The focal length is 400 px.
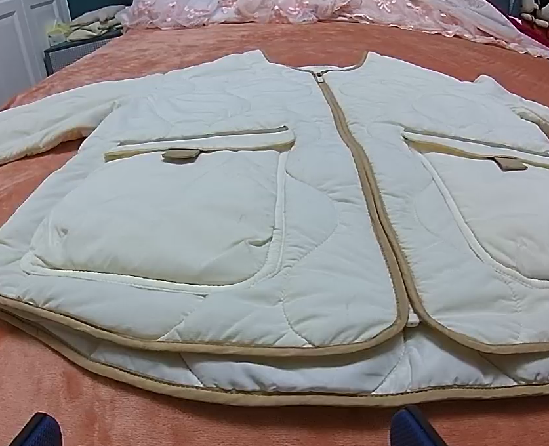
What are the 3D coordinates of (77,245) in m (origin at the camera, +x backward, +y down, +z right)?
(-0.207, 0.010, -0.109)

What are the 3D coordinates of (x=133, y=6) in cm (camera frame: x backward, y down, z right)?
(-138.2, -88.9, -51.8)

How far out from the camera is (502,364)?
15.4cm

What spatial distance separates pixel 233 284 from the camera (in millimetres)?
191

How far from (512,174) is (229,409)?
277 mm

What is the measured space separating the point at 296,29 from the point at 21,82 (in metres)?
1.22

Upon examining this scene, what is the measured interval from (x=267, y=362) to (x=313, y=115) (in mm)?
296

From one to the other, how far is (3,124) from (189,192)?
0.37m

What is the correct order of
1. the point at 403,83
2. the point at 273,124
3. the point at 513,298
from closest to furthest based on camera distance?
1. the point at 513,298
2. the point at 273,124
3. the point at 403,83

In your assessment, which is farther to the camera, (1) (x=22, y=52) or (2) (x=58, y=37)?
(2) (x=58, y=37)

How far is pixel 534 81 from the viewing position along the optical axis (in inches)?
31.57

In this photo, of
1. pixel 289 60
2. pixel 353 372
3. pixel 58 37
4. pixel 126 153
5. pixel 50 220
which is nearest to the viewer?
pixel 353 372

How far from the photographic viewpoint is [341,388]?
0.15 meters

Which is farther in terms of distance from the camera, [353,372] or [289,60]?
[289,60]

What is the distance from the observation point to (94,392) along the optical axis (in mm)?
159

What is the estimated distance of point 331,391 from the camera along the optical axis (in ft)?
0.49

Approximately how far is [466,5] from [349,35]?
71.6cm

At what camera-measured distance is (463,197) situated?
0.26 m

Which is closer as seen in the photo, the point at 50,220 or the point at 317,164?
the point at 50,220

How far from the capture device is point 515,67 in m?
0.92

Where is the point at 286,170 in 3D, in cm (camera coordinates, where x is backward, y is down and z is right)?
(-29.0, -3.8, 0.9)

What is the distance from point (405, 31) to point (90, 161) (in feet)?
4.11

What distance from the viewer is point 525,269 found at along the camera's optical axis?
19.3cm
